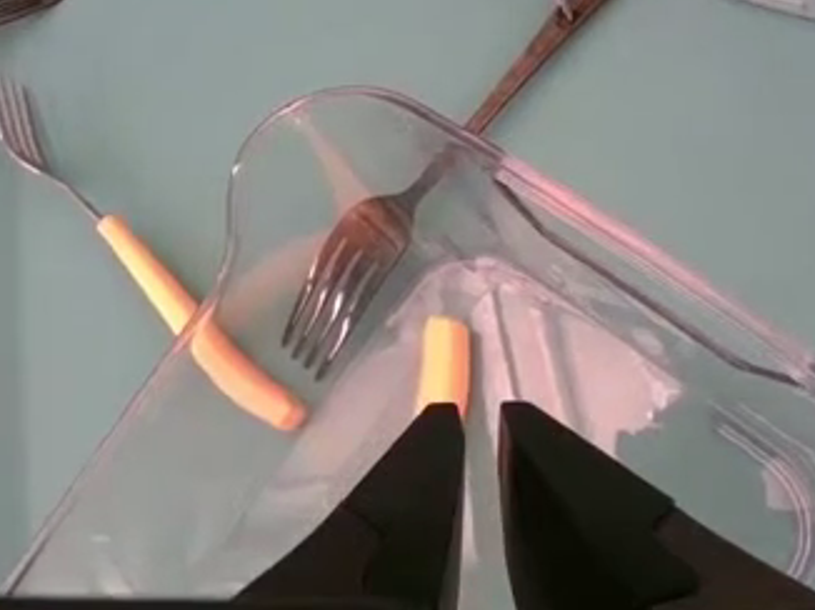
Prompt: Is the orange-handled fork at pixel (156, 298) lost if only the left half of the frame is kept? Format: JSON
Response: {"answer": "no"}

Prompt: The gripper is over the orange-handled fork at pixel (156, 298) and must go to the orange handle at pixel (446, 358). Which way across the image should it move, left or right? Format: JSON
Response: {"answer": "right"}

